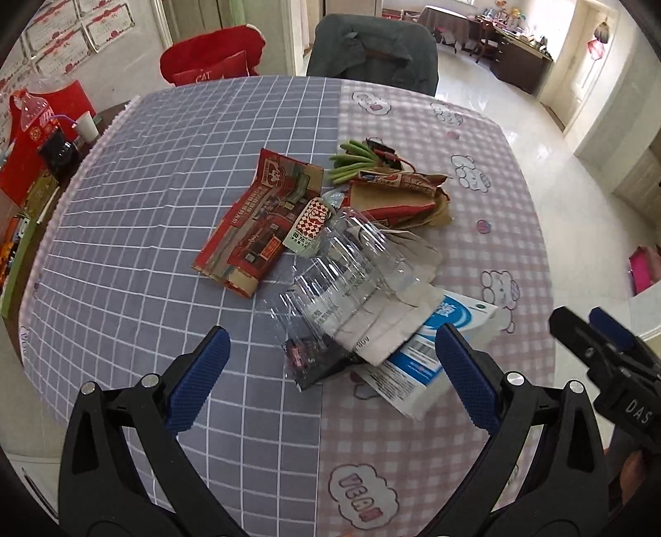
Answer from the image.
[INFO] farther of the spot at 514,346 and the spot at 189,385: The spot at 514,346
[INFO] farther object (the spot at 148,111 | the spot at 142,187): The spot at 148,111
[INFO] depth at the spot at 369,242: 23.3 centimetres
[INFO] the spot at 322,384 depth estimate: 21.9 centimetres
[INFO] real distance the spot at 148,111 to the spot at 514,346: 87.4 centimetres
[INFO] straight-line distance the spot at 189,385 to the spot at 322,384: 17.0 centimetres
